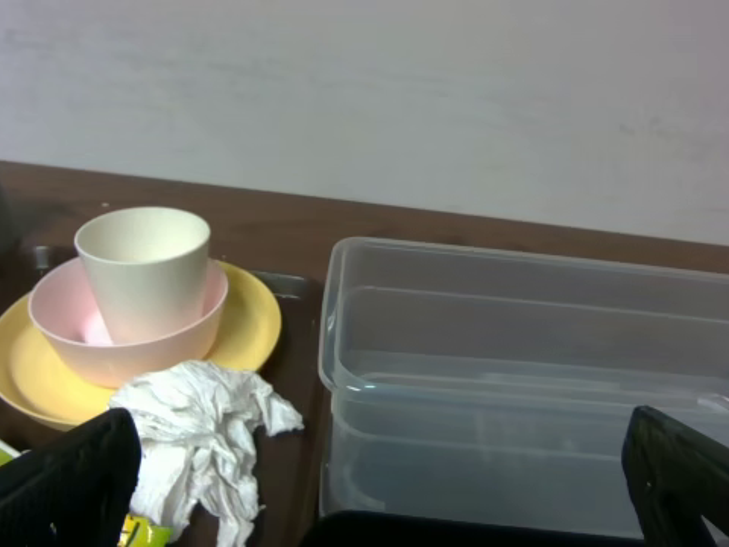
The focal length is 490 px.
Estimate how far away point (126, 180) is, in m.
0.59
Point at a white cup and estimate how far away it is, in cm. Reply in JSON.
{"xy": [142, 245], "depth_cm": 31.6}
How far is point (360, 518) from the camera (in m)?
0.21
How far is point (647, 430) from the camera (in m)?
0.09
